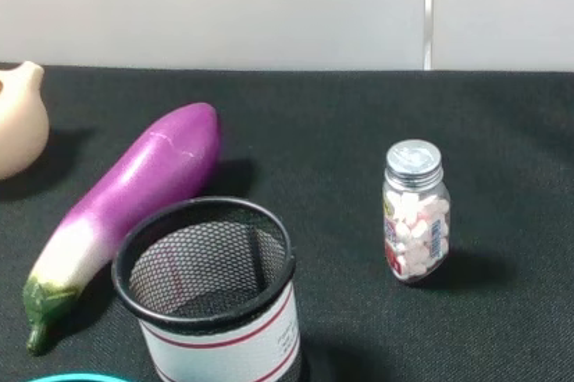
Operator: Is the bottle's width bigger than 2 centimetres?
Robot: Yes.
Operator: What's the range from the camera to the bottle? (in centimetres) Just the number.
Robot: 49.3
